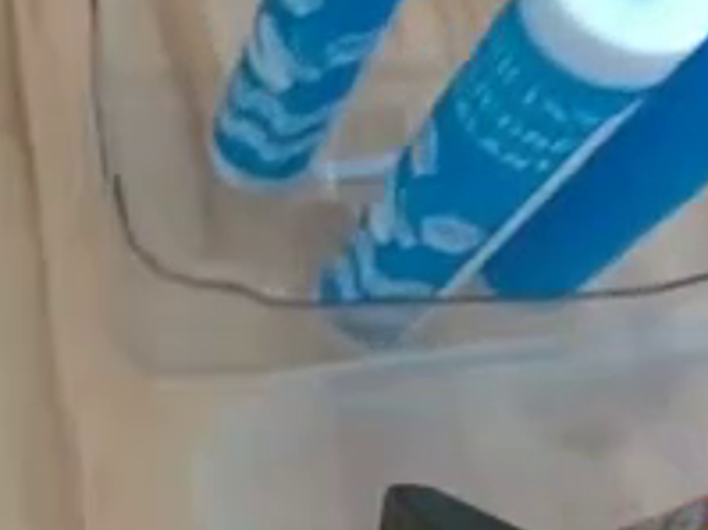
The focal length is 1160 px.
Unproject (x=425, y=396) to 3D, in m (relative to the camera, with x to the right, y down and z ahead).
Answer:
(0.027, 0.056, 0.511)

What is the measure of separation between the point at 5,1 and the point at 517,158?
281 millimetres

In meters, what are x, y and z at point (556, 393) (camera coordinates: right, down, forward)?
(0.082, 0.056, 0.532)

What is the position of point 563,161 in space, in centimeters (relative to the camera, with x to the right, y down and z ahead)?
(5.8, -3.0, 37.0)

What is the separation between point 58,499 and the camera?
0.440 m

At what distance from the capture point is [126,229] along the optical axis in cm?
50.1

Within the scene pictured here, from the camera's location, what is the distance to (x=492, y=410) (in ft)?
1.702

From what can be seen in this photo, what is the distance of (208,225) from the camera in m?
0.515

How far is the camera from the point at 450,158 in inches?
15.24

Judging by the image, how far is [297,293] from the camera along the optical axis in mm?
514

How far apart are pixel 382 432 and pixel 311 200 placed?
110 mm

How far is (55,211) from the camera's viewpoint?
1.621 feet

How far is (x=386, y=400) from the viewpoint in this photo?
1.655 ft

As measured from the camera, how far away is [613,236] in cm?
47.1

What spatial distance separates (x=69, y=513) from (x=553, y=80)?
9.43 inches
